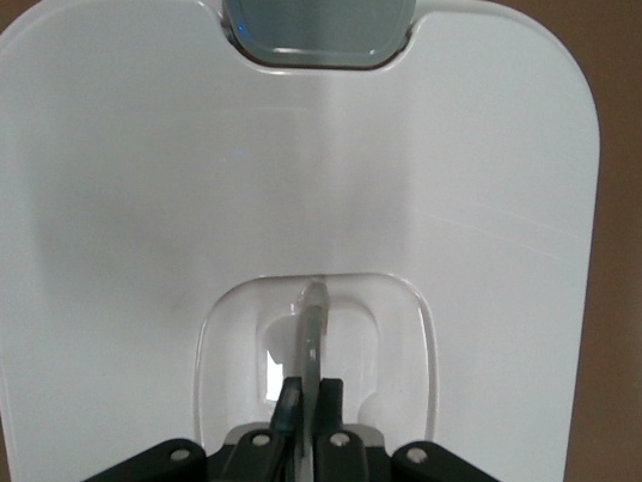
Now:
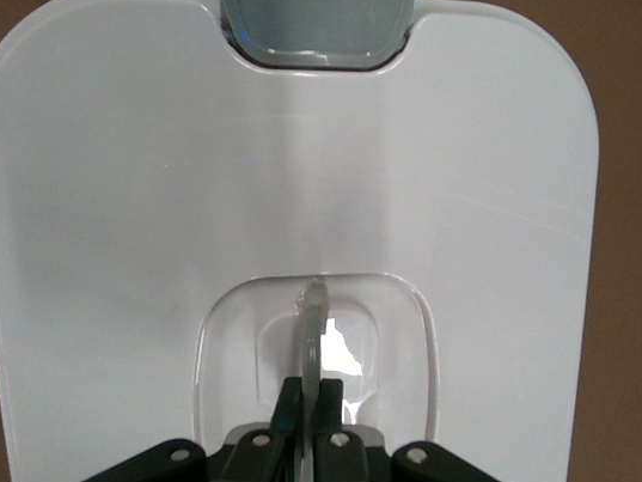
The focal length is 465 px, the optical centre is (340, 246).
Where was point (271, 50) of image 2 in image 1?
moved
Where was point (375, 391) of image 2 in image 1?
moved
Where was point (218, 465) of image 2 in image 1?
on the gripper
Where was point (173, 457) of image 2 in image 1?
on the gripper
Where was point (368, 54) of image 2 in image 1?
moved
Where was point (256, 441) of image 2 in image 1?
on the gripper
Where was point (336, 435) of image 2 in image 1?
on the gripper
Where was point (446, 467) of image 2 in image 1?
on the gripper
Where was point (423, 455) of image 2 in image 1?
on the gripper
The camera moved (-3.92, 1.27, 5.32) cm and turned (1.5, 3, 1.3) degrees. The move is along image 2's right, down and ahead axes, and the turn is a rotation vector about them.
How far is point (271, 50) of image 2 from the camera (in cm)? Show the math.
Same point in image 1: it moved, so can't triangulate
Depth ≈ 15.3 cm
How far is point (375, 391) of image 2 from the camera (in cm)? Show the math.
Same point in image 1: it moved, so can't triangulate
Depth ≈ 19.0 cm
